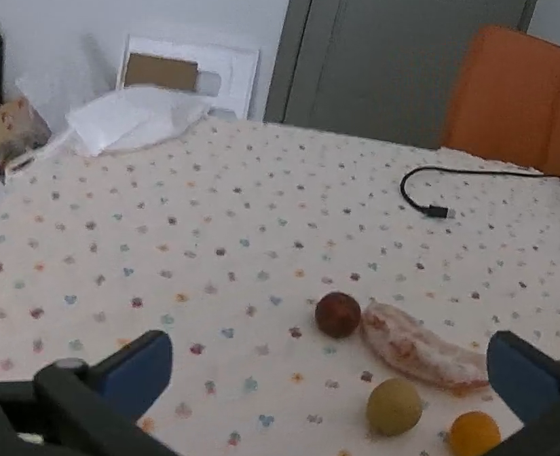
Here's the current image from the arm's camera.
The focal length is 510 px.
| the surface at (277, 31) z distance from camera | 63 inches |
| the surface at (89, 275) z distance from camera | 11 inches |
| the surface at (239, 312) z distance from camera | 11 inches |
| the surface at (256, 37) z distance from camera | 63 inches |
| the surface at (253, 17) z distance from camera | 62 inches |
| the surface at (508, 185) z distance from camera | 21 inches |
